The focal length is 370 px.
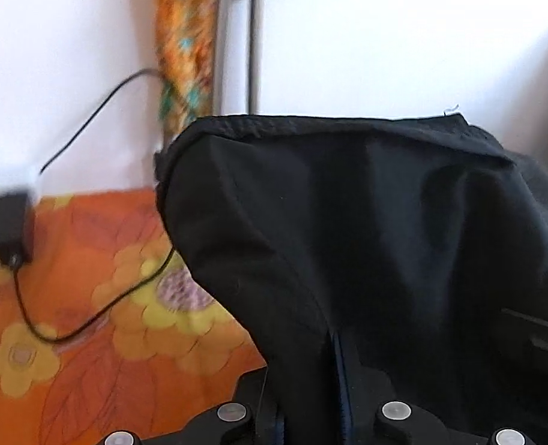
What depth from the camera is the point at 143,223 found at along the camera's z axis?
1.260 feet

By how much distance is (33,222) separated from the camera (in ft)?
1.115

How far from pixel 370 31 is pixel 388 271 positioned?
37.4 centimetres

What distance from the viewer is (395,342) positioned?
13.0cm

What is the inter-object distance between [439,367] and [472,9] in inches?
19.52

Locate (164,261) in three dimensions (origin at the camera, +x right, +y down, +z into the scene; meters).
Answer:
(-0.104, 0.035, 0.340)

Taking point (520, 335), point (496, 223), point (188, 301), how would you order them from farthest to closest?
point (188, 301), point (496, 223), point (520, 335)

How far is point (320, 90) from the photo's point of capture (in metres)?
0.433

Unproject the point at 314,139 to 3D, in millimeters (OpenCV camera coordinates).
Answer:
(16, -33, 144)

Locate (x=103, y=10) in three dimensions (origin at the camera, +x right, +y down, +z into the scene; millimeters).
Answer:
(-186, -225, 315)

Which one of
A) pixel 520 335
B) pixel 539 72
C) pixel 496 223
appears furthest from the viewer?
pixel 539 72

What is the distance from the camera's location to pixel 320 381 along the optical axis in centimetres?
9.6

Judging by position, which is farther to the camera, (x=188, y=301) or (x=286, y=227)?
(x=188, y=301)

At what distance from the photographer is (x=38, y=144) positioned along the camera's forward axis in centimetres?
37.2

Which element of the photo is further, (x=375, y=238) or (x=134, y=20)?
(x=134, y=20)

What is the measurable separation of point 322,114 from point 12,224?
37.8cm

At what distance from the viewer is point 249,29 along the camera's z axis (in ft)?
1.148

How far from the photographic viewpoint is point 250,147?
0.139m

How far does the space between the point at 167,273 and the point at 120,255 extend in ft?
0.184

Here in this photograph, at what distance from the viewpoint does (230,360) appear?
0.259 meters

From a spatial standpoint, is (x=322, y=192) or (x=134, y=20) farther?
(x=134, y=20)

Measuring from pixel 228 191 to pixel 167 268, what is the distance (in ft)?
0.751

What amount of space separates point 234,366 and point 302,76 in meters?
0.328
